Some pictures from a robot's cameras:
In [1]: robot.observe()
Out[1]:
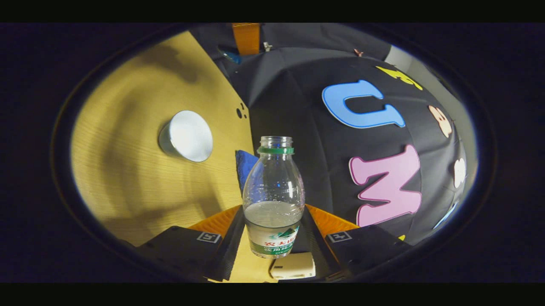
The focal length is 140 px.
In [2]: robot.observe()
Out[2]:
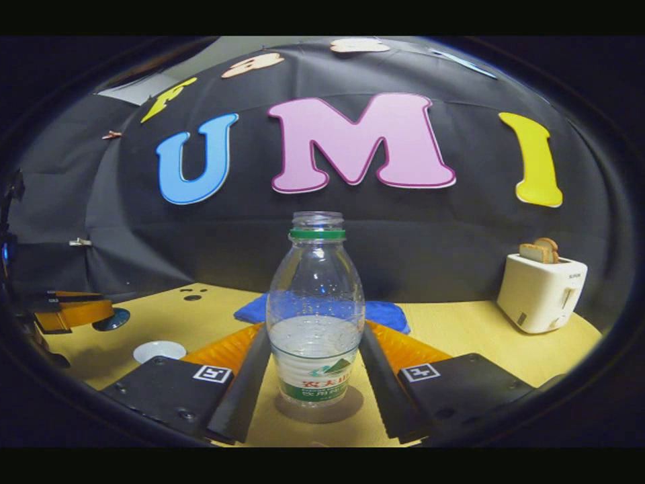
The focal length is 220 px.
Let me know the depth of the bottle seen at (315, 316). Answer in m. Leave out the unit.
0.111
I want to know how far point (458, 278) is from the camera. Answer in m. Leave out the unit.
0.518
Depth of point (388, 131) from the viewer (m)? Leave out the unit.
0.475
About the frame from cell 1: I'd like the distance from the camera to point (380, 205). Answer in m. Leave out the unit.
0.401
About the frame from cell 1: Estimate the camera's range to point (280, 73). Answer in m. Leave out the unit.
0.569
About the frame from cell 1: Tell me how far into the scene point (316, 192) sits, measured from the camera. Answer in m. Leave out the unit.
0.544
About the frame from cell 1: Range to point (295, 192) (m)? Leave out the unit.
0.117
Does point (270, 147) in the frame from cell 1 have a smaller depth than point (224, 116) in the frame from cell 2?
Yes
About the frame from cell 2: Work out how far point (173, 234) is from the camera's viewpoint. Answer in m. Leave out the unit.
0.561
